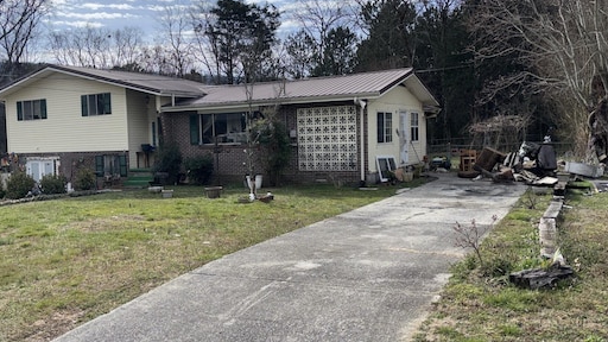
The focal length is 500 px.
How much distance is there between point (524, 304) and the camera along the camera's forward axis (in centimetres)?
420

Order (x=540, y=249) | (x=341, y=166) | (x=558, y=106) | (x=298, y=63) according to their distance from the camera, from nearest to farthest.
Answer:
(x=540, y=249) → (x=341, y=166) → (x=558, y=106) → (x=298, y=63)

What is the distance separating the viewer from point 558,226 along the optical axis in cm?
762

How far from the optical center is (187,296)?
15.8 feet

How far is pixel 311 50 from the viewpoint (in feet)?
119

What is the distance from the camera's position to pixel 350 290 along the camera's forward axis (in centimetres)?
487

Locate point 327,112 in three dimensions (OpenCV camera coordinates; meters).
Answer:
(0.69, -1.79, 15.17)

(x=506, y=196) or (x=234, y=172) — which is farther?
(x=234, y=172)

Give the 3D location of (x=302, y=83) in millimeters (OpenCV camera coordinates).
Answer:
(-71, -3077, 17491)

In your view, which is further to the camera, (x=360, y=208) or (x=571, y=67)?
(x=571, y=67)

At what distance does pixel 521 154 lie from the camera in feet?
51.4

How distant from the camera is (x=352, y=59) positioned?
34.7m

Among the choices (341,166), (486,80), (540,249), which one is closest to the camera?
(540,249)

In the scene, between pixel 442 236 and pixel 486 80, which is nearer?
pixel 442 236

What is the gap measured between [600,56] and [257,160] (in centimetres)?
1211

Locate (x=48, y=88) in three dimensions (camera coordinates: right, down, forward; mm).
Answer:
(-9960, -3210, 18778)

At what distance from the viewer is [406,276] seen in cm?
530

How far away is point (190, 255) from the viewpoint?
20.9 feet

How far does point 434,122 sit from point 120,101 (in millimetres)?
21654

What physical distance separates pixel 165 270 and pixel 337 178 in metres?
9.80

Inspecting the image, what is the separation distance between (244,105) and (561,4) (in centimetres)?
1212

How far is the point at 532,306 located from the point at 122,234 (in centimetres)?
593

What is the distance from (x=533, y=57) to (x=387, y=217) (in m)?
18.4
